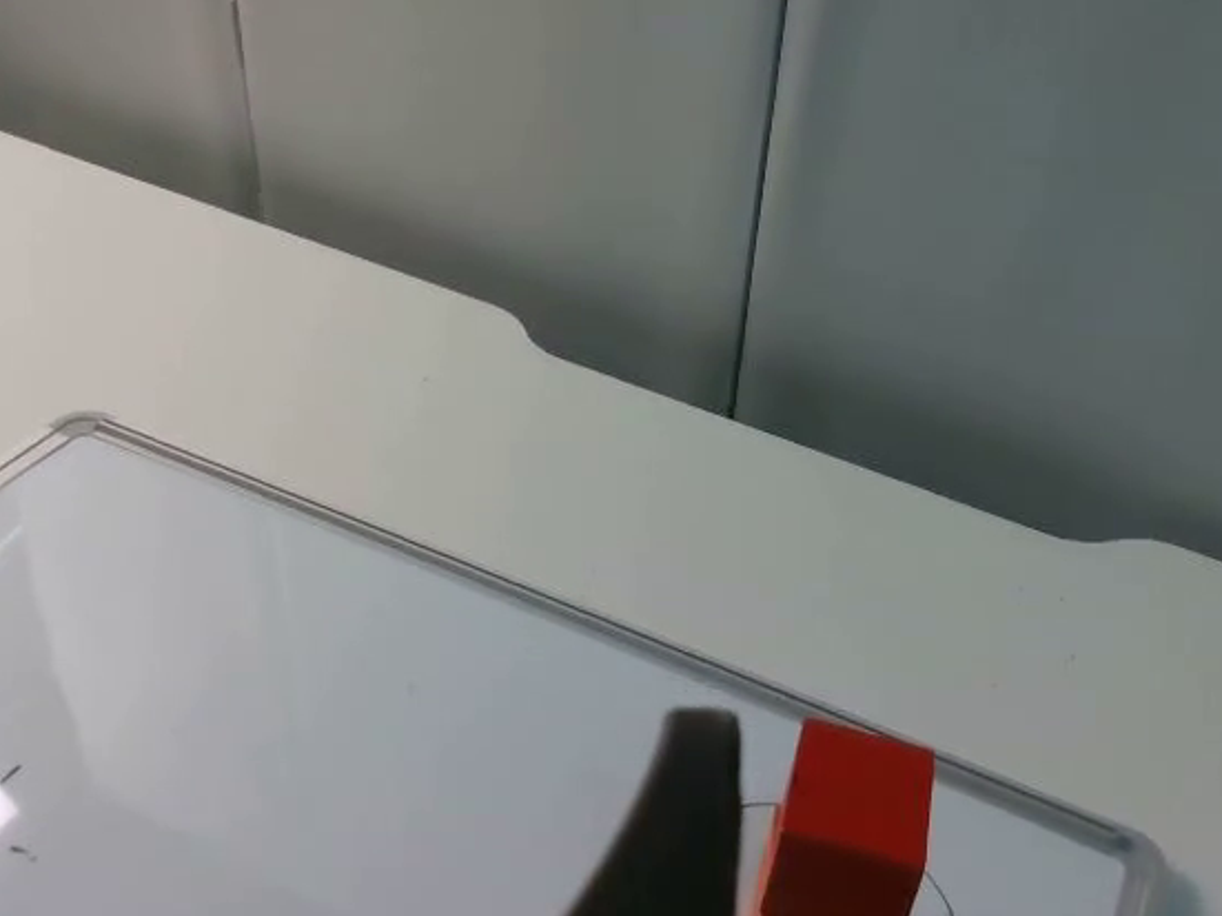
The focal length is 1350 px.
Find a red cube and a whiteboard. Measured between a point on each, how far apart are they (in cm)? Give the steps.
Red cube: pixel (848, 850), depth ≈ 43.9 cm
Whiteboard: pixel (267, 721), depth ≈ 58.4 cm
Difference in the image plane ≈ 23.2 cm
Depth difference = 58.4 − 43.9 = 14.5 cm
Distance = √(difference in the image plane² + depth difference²) = √(23.2² + 14.5²) = 27.4 cm
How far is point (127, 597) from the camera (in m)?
0.634
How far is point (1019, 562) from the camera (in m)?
0.723
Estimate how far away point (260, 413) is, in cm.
76.2
